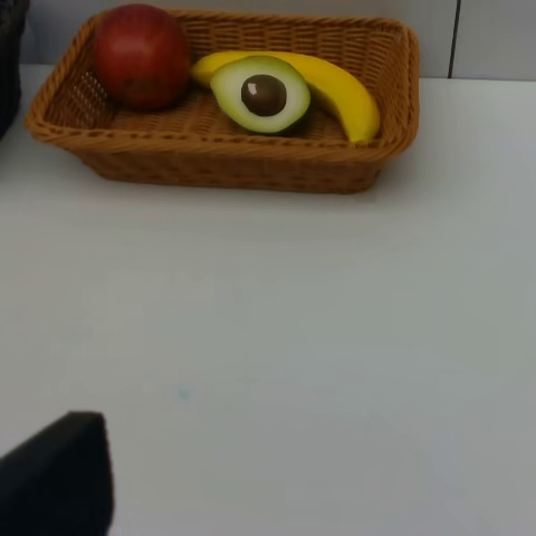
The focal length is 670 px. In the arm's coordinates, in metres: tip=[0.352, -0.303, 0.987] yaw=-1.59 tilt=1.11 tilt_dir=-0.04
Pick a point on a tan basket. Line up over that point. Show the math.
Tan basket: pixel (190, 145)
Going straight down, the gripper lands: below the image
Offset right in the image ≈ -0.115 m
Offset up in the image ≈ 0.334 m
Image right, in the arm's axes = (cos(yaw), sin(yaw)) = (cos(-1.59), sin(-1.59)) = (-0.019, -1.000)
Image up, in the arm's axes = (-sin(yaw), cos(yaw)) = (1.000, -0.019)
Move = offset right · image right + offset up · image up = -0.115 · (-0.019, -1.000) + 0.334 · (1.000, -0.019) = (0.336, 0.109) m
Target = tip + move = (0.352, -0.303) + (0.336, 0.109) = (0.688, -0.194) m
Distance to move = √(0.336² + 0.109²) = 0.353 m
Lined up to begin with (within 0.02 m)? 0.353 ≥ 0.02, so no
